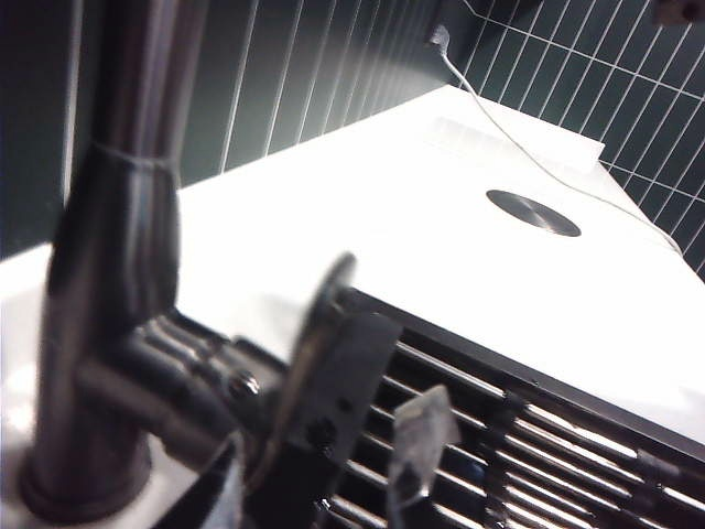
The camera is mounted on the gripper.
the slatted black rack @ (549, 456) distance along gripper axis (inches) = 7.6
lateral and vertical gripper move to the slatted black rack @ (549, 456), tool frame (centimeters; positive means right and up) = (14.5, -22.3)
